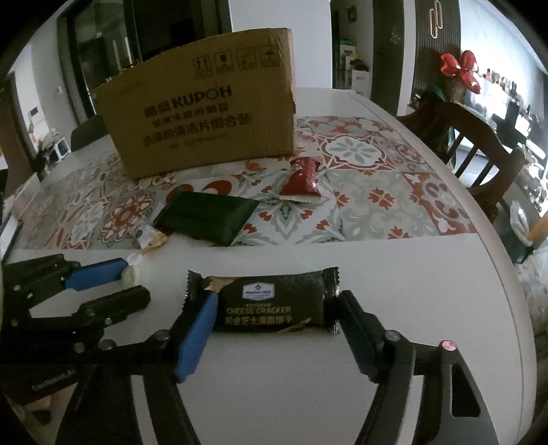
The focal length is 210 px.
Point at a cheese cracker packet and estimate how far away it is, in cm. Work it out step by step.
Pixel: (271, 301)
Edges: (262, 275), (263, 331)
Apparent size = √((263 - 262)² + (331 - 275)²) = 56 px
True size ≈ 3.1 cm
Depth = focal length · true size / apparent size = 210 · 3.1 / 56 = 11.6 cm
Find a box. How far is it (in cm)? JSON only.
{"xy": [206, 110], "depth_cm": 18.2}
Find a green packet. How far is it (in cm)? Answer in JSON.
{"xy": [206, 216], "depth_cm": 16.7}
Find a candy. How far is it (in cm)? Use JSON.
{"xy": [132, 276], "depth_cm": 13.2}
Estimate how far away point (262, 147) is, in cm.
22.4
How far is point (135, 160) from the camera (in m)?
0.217
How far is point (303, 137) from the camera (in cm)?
27.2
